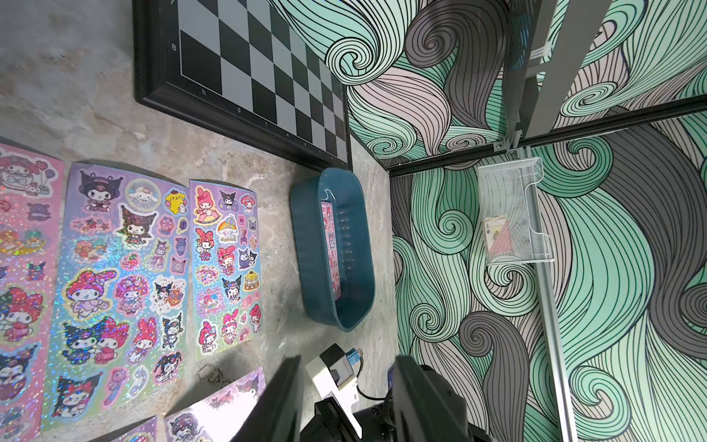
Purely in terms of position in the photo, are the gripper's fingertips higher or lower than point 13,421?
In the photo, the gripper's fingertips appear higher than point 13,421.
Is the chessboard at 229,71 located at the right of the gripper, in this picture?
No
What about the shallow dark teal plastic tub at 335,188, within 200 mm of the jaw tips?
No
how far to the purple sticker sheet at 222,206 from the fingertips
Approximately 249 mm.
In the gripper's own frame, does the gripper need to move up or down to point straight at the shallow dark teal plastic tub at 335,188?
Go down.
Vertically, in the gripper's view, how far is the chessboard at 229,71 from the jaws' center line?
Nudge it 106 mm up.
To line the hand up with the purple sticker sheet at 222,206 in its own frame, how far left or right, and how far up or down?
It's 145 mm left and 22 mm down in the gripper's frame.
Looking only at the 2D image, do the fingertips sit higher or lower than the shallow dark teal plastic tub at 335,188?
In the 2D image, the fingertips appear lower than the shallow dark teal plastic tub at 335,188.
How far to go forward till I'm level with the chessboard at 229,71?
I'd say 247 mm.
